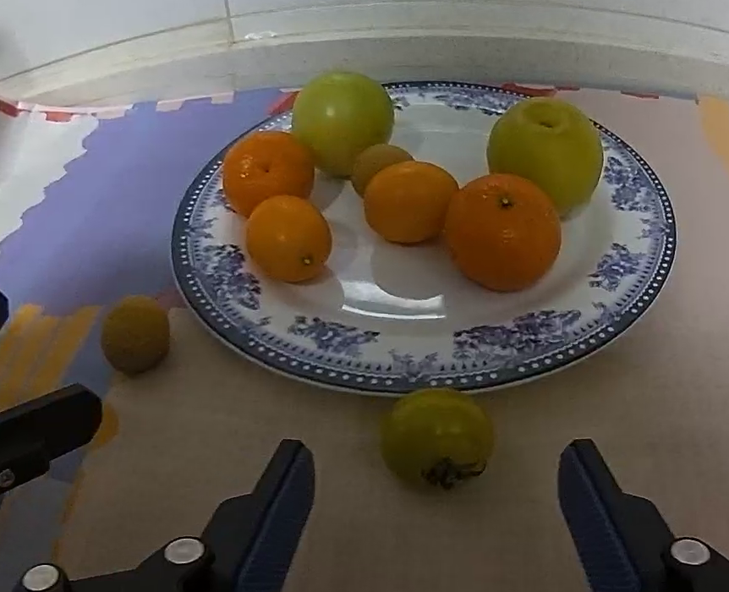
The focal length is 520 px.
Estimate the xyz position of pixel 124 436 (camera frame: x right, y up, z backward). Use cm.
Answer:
(-8.4, -4.7, -16.2)

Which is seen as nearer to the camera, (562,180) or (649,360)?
(649,360)

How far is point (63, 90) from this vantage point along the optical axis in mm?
346

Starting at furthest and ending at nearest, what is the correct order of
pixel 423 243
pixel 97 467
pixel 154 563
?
pixel 423 243
pixel 97 467
pixel 154 563

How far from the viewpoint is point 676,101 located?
27.1 centimetres

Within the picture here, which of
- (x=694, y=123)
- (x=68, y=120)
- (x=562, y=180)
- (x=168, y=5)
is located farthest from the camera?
(x=68, y=120)

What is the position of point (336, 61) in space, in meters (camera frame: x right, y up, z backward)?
(-0.022, 0.150, -0.310)

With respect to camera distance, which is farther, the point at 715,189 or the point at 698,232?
the point at 715,189

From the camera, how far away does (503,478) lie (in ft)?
0.449

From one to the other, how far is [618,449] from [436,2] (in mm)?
276

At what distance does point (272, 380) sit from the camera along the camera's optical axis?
0.172 m

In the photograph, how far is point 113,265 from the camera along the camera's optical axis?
23.0cm

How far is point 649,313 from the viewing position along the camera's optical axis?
17.1 cm

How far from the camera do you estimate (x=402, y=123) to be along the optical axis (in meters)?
0.279

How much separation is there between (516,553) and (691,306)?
11.9 cm

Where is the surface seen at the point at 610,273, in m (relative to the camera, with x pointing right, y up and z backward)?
(0.089, 0.009, -0.175)

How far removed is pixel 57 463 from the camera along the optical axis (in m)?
0.156

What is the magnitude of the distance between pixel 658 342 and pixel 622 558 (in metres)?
0.116

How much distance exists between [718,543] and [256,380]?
154mm

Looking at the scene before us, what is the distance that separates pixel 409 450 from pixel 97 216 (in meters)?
0.228

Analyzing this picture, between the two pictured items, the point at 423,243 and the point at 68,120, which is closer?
the point at 423,243

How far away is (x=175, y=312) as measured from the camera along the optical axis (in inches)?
7.94

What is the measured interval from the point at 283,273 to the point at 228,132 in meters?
0.154
